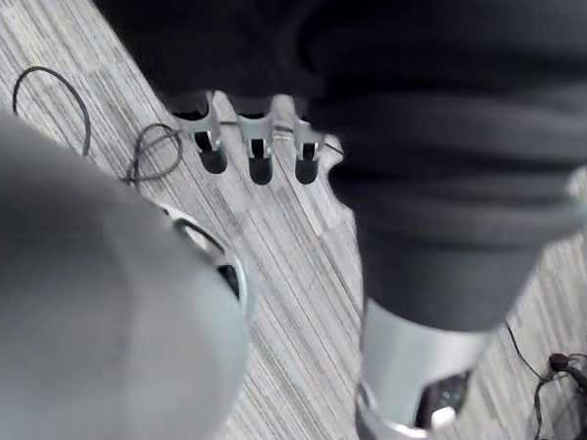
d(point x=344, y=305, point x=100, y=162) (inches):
24.0
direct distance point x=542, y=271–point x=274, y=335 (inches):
41.4
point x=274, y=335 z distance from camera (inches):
25.8
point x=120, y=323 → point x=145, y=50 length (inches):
3.2
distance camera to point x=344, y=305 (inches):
28.9
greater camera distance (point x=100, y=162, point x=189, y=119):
point x=100, y=162
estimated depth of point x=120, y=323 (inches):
3.8
